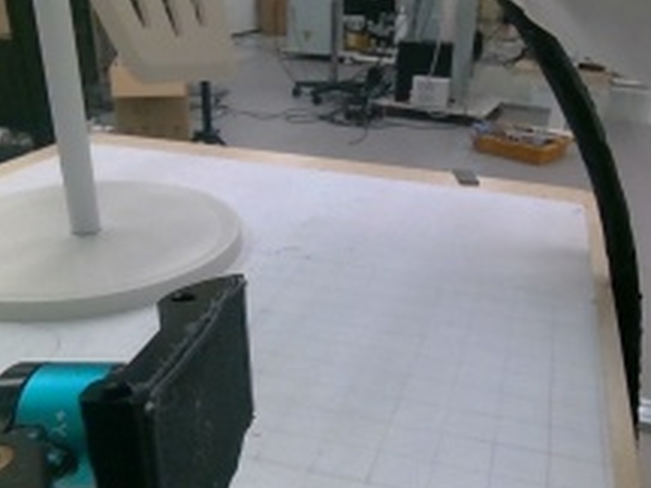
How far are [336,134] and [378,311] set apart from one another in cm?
302.4

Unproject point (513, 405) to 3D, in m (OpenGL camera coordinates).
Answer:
(0.091, -0.078, -0.306)

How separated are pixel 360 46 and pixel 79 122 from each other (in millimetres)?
4154

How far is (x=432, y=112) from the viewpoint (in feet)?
11.877

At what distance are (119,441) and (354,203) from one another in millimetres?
501

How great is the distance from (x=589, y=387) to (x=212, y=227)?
0.906 feet

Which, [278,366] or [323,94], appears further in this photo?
[323,94]

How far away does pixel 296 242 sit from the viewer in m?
0.484

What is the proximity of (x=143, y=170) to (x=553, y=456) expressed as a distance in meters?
0.473

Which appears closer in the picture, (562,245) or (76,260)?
(76,260)

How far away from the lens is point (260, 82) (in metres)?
4.502

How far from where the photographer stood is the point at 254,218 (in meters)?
0.523

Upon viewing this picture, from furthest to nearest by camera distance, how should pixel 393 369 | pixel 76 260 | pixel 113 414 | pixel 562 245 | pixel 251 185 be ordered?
1. pixel 251 185
2. pixel 562 245
3. pixel 76 260
4. pixel 393 369
5. pixel 113 414

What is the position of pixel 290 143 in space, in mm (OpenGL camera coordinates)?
(-155, 473, -3174)

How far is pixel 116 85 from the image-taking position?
8.944ft

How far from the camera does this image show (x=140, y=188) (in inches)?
21.58

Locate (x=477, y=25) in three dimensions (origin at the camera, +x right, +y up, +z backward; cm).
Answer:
(88.8, 126.4, -380.7)

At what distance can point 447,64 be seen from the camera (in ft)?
11.891

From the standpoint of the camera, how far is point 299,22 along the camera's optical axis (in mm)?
4657

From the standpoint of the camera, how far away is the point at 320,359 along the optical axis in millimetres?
343

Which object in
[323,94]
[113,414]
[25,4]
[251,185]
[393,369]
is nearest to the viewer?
[113,414]

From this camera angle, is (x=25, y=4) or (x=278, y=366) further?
(x=25, y=4)

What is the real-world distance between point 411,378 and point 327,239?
18.1cm
